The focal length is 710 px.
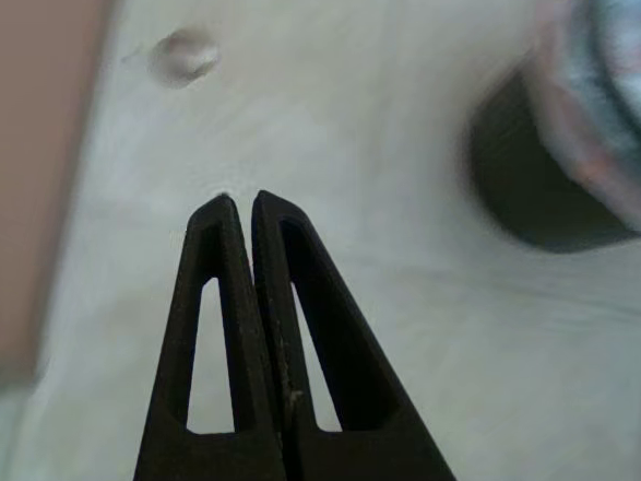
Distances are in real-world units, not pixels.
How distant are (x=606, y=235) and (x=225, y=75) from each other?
39.9 cm

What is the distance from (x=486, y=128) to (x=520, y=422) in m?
0.289

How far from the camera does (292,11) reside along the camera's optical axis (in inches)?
31.49

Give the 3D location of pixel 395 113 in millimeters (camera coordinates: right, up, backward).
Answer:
(76, 137, -792)

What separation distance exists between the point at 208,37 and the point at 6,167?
0.361m

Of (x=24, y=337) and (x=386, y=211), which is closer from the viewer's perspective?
(x=24, y=337)

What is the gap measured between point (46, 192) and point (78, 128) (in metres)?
0.113

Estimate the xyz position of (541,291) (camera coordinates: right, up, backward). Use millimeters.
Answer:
(218, -51, -779)

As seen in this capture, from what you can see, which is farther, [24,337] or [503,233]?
[503,233]

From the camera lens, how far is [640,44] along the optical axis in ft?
1.976

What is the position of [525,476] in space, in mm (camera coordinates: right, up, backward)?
(193, -227, -735)

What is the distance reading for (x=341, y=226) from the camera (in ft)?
2.461

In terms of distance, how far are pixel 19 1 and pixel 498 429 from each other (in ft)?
1.900

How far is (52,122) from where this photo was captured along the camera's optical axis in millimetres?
574

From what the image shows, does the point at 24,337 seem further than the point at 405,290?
No

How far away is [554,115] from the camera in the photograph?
54.6cm

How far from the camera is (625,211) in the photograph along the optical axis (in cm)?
56.8

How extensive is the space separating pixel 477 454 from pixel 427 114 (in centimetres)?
35.0

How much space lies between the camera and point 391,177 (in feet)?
2.536

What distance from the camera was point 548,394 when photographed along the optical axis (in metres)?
0.757

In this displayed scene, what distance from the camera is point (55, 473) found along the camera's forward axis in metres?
0.640
